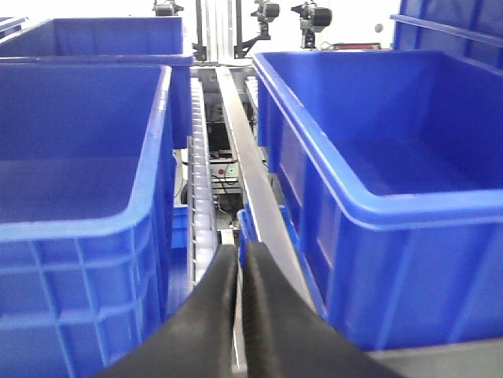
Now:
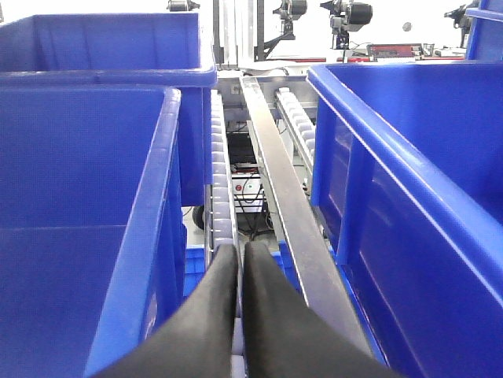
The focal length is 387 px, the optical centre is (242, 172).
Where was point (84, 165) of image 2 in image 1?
[109, 116]
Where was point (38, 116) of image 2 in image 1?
[81, 83]
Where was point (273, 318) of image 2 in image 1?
on the gripper
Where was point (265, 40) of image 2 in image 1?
[243, 40]
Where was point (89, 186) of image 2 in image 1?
[111, 130]
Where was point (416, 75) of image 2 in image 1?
[323, 58]
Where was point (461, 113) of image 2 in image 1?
[354, 84]
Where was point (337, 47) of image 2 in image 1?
[305, 46]
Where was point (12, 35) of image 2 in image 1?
[40, 33]
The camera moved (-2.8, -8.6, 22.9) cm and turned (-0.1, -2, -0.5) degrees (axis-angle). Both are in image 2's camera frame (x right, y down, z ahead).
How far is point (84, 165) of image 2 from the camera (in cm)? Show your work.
Match in image 1: (109, 116)
Lens distortion: small
Corrected for the turn = (109, 116) rotated by (0.1, 2, 0.5) degrees = (124, 115)
Parallax in y = 115 - 165 = -50 px
Pixels from centre = 115 - 172 = -57 px
Depth = (focal length * move down - pixels from centre * move ahead) / parallax = (387 * (-8.6) - (-57) * 22.9) / (-50) = (-3328.2 - (-1305.3)) / (-50) = -2022.9 / (-50) = 40.5 cm
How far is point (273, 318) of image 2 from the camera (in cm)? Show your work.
Match in image 1: it moves with the camera, so can't triangulate
Estimated depth ≈ 7.7 cm
